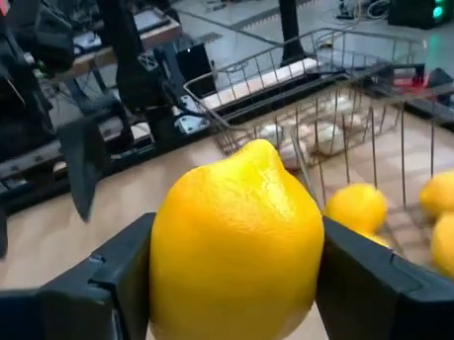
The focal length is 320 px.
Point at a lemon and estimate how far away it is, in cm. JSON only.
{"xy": [238, 227], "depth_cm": 7.5}
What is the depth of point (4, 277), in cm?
47.3
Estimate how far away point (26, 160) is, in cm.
25.5
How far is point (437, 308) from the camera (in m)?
0.051
